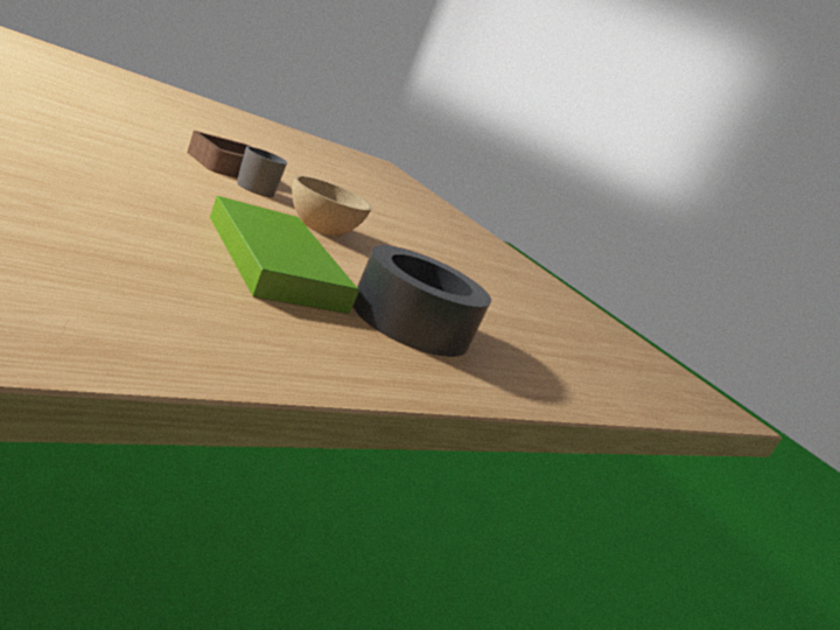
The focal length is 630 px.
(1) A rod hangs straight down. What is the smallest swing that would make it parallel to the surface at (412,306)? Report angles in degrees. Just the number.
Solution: 0
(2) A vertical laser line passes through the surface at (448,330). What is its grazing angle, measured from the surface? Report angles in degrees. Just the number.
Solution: 0
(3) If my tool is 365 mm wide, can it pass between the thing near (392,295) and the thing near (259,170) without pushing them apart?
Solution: no
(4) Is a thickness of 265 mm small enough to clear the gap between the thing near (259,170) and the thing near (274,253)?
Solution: no
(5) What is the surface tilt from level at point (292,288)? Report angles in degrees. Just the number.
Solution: 90
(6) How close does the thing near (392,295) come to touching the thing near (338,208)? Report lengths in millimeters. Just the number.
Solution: 118
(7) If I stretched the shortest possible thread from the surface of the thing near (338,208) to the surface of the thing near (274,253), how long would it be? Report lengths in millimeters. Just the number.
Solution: 43
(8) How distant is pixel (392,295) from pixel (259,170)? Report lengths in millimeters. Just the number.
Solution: 312
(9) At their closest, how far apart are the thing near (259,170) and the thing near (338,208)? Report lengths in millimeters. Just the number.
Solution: 32
